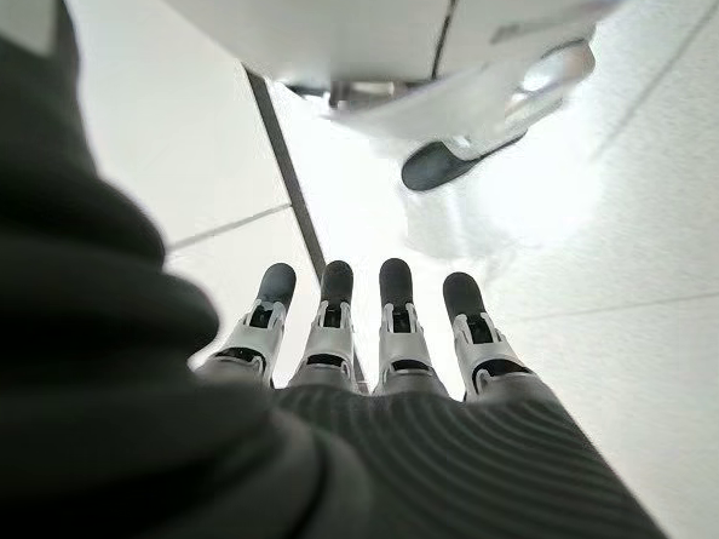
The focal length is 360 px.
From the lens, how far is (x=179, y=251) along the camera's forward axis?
37.5cm

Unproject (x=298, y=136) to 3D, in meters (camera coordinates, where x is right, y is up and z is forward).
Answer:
(-0.111, 0.242, 0.650)

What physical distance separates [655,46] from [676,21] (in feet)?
0.112

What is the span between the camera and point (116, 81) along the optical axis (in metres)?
0.347

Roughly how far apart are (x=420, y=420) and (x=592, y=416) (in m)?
0.741

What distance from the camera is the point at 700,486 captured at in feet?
2.043

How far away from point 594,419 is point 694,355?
18.3cm

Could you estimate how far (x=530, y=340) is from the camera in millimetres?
645

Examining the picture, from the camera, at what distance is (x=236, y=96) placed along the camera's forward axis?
52.0 centimetres

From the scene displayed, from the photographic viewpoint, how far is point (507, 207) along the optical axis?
23.13 inches

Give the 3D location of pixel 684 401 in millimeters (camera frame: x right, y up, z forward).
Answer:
(520, -212, 593)

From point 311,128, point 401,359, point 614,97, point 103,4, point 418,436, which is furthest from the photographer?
point 311,128

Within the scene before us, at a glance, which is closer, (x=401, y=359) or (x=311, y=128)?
(x=401, y=359)

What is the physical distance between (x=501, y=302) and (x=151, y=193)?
557 mm

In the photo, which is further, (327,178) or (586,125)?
(327,178)

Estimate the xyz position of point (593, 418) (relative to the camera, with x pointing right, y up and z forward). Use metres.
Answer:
(0.410, -0.262, 0.648)

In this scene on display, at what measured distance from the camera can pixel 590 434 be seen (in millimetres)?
658

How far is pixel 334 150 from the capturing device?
0.644 metres

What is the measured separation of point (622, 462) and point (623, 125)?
1.860 ft

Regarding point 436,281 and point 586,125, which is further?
point 436,281

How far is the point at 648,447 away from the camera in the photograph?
630mm

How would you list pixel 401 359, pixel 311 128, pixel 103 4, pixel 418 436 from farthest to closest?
pixel 311 128, pixel 103 4, pixel 401 359, pixel 418 436

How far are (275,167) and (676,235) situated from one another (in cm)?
59.5
